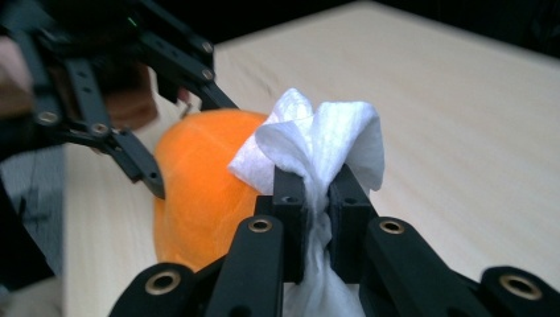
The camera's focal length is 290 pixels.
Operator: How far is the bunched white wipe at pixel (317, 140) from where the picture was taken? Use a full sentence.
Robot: The distance from the camera to the bunched white wipe at pixel (317, 140) is 9 cm.
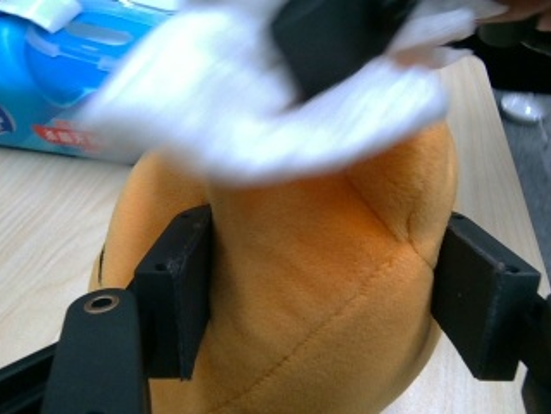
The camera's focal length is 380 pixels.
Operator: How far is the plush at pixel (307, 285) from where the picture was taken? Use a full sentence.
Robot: The distance from the camera to the plush at pixel (307, 285) is 8 cm.
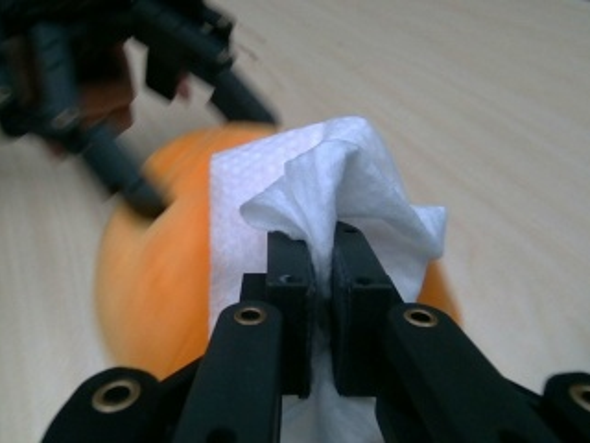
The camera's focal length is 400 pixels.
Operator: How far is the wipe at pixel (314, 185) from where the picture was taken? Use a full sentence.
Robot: The distance from the camera to the wipe at pixel (314, 185) is 9 cm.
